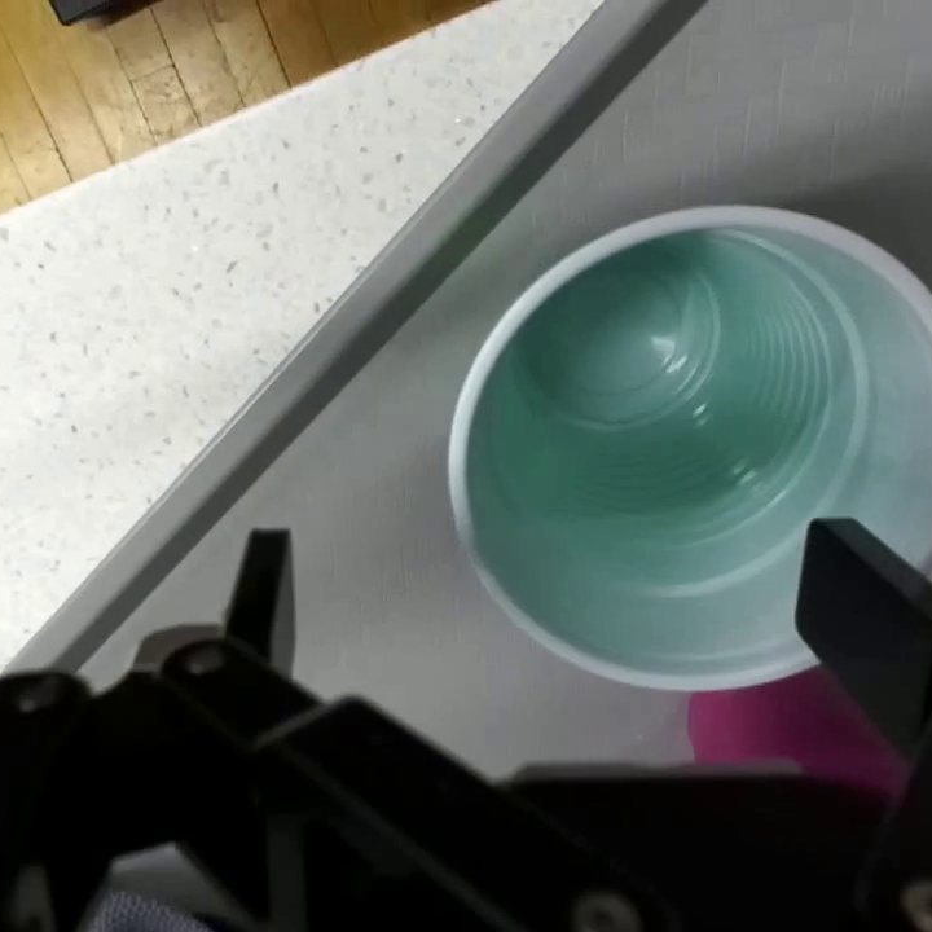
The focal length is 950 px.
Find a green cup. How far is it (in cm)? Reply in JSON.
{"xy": [671, 426], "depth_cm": 28.4}
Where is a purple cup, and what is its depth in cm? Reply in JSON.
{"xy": [761, 719], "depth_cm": 28.0}
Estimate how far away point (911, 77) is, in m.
0.254
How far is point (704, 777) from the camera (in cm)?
9.8
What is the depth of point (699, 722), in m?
0.313
